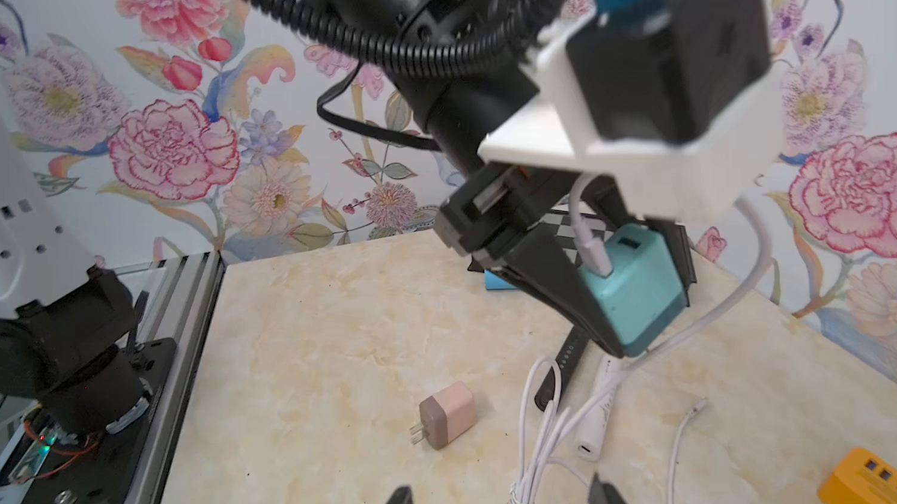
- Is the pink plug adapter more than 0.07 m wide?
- nope
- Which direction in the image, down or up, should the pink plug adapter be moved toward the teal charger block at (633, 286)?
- up
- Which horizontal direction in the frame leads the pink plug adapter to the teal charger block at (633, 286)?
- right
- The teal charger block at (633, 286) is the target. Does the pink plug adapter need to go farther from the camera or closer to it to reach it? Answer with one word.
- closer
